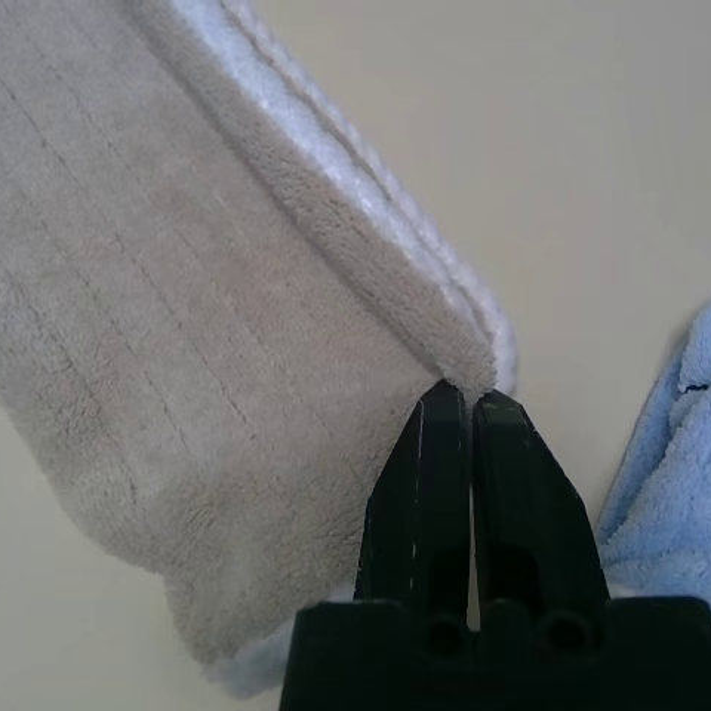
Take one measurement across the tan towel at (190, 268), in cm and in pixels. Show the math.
Actual size: about 12.1 cm
Opposite edges: (13, 419), (355, 130)
Apparent size = sqrt((355 - 13)^2 + (419 - 130)^2) = 448 px
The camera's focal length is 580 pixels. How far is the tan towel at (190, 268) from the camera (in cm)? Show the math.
Distance from the camera = focal length * actual size / apparent size = 580 * 12.1 / 448 = 15.7 cm
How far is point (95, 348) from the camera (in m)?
0.14
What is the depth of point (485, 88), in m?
0.23
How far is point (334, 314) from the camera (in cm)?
15.6
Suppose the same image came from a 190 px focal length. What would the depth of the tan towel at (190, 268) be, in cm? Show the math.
Distance from the camera = focal length * actual size / apparent size = 190 * 12.1 / 448 = 5.1 cm
